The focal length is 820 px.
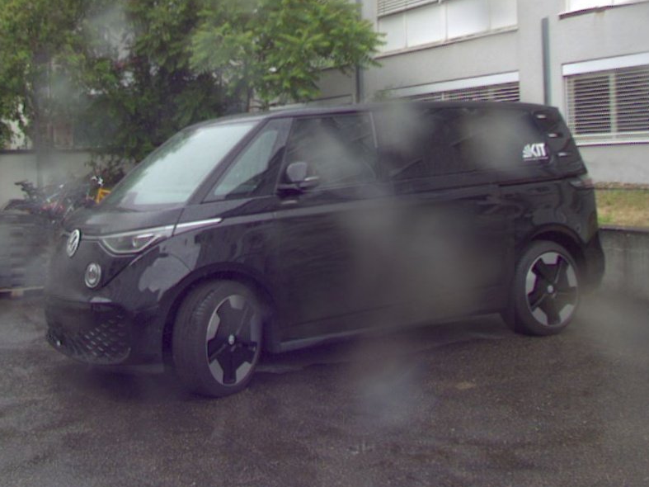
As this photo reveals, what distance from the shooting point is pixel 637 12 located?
47.0 ft

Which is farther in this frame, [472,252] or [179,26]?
[179,26]

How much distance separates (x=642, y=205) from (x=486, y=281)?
16.5 ft

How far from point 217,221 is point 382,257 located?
132 centimetres

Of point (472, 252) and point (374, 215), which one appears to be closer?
point (374, 215)

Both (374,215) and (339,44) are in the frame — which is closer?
(374,215)

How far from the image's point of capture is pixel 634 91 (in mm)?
17898

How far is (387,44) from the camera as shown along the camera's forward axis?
54.4 feet

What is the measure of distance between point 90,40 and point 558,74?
915 cm

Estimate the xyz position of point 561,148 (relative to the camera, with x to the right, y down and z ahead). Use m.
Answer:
(1.88, -0.77, 7.09)

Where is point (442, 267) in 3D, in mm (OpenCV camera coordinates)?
(831, 152, 6304)

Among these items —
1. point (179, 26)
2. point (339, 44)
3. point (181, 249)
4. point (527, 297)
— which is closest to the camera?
point (181, 249)

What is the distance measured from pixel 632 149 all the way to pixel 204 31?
8218 millimetres

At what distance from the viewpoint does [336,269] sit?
18.7 ft

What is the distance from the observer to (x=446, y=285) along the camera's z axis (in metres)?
6.23

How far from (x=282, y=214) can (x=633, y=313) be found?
3.98 metres

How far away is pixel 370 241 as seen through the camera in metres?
5.89

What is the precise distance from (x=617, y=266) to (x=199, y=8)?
1143 centimetres

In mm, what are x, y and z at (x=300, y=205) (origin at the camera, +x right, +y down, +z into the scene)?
(-172, -257, 5749)

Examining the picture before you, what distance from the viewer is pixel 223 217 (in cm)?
530

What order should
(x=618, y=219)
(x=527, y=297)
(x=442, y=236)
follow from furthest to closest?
1. (x=618, y=219)
2. (x=527, y=297)
3. (x=442, y=236)

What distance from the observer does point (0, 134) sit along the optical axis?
67.5 ft

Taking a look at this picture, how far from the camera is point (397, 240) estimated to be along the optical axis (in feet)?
19.5
